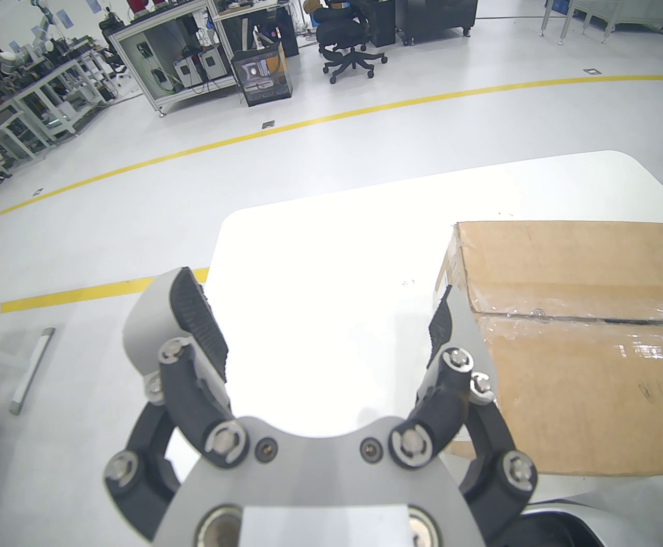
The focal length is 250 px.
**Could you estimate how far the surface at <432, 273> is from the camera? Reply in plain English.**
In camera coordinates, the surface at <432, 273> has a depth of 0.44 meters.

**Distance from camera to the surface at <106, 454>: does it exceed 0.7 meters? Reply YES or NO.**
YES

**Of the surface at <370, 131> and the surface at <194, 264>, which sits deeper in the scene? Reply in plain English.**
Seen from the camera, of the surface at <370, 131> and the surface at <194, 264> the further one is the surface at <370, 131>.

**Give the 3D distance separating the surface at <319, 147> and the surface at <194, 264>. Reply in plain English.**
The distance from the surface at <319, 147> to the surface at <194, 264> is 1.23 meters.

